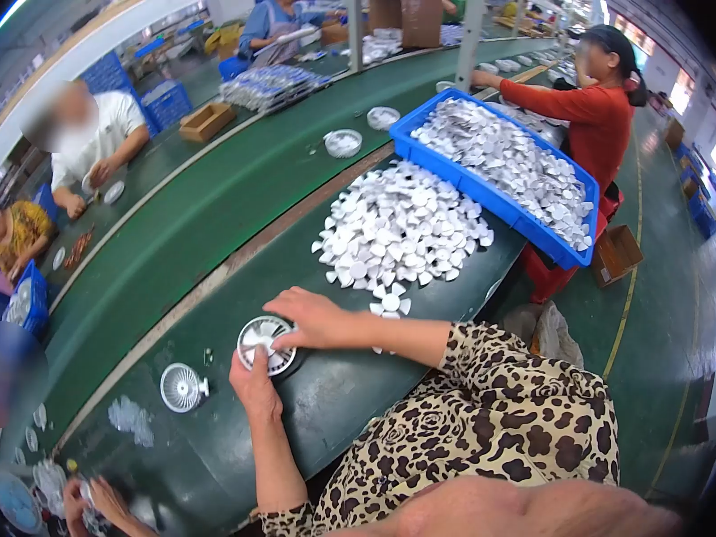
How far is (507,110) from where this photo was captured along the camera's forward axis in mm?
747

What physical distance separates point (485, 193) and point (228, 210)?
0.60 m

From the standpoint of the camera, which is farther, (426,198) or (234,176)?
(234,176)

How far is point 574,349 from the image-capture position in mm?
838

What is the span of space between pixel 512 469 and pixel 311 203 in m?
0.59

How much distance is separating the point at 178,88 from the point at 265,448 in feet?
9.30

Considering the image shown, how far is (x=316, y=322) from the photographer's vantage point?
1.156 ft

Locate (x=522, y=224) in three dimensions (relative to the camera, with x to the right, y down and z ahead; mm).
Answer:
(373, -99, 540)

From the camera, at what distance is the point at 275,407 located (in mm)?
354

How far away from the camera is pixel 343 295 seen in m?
0.51

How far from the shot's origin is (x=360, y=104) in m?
0.81

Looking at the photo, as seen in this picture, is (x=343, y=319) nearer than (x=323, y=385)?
Yes

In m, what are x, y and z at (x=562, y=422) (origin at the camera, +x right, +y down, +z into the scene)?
(0.163, 0.118, 0.144)

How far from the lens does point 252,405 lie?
0.33m

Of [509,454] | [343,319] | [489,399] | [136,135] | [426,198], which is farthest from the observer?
[136,135]

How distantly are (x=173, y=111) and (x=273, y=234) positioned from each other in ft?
8.00

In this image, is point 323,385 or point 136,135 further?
point 136,135

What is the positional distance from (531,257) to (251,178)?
1.17 meters

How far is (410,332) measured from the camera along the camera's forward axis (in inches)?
14.46

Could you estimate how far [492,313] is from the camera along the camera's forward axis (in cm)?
120.7

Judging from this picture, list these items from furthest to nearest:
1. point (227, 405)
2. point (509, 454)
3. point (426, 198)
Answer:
point (426, 198), point (227, 405), point (509, 454)

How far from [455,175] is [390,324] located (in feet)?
1.33

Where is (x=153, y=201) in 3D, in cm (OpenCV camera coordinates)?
(-59.6, -20.2, 62.5)
